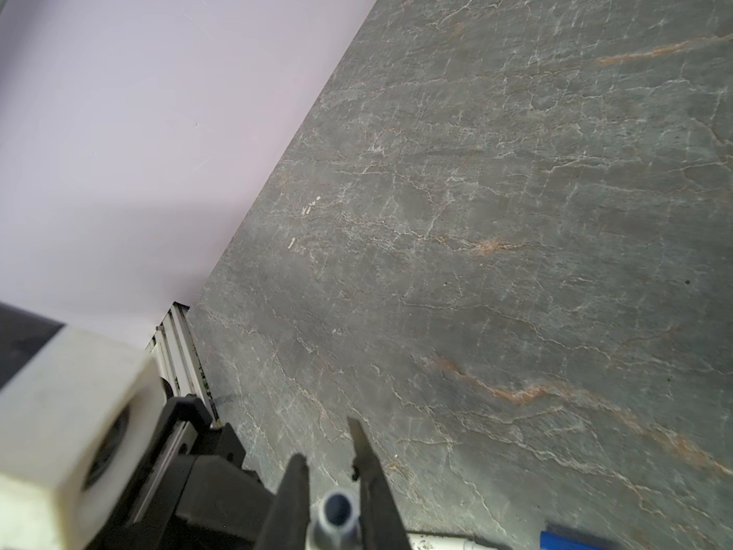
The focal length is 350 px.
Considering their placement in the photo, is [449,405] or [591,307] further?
[449,405]

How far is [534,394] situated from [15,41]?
656mm

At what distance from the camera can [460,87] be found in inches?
15.52

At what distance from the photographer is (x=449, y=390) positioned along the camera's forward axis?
0.283 m

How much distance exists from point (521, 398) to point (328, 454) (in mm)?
178

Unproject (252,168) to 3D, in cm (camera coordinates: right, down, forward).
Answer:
(-20.3, -17.6, 59.8)

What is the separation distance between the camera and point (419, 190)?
1.236ft

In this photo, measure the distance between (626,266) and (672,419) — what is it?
87 millimetres

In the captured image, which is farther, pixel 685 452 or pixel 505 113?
pixel 505 113

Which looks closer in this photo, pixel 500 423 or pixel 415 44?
pixel 500 423

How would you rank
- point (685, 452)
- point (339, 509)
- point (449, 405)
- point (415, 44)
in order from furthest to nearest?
1. point (415, 44)
2. point (449, 405)
3. point (685, 452)
4. point (339, 509)

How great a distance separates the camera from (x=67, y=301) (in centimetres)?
53.3

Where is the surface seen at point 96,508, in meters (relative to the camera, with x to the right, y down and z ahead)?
(-0.055, 0.045, 0.066)

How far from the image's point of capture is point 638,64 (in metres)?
0.290

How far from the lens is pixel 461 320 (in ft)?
0.978

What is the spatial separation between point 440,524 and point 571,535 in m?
0.080

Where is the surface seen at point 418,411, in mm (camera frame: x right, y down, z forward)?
(41, 104, 292)

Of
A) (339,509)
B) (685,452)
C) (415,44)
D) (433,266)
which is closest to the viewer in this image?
(339,509)

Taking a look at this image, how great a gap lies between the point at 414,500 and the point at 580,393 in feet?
0.449

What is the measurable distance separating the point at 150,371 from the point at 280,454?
1.080ft

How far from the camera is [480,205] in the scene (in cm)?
32.7

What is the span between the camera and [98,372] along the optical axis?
0.065m

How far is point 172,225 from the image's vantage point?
0.570 meters
